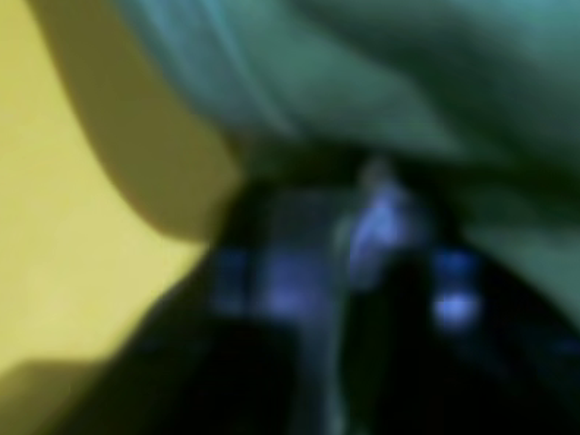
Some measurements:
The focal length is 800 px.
What is the distance between the surface at 85,161 and the surface at 91,321, measured point to point? Report lengths in inches. Approx. 1.0 inches
How far from the surface at 46,27 is the surface at 16,199? Report lengths in inches. Approx. 1.1 inches
What depth would a depth sensor at the camera report for the surface at 57,267? Report lengths in inches. Approx. 5.1 inches
Let me check the distance from the surface at 57,267 to the surface at 41,71. Report lengths in inches. Approx. 1.2 inches
distance from camera to the surface at 91,321? Report lengths in inches. Approx. 5.1 inches
What distance is the surface at 62,205 from the camera at? Report lengths in inches. Approx. 5.1 inches
How far back from the lens is the surface at 46,27? Report lengths in inches. Approx. 5.1 inches
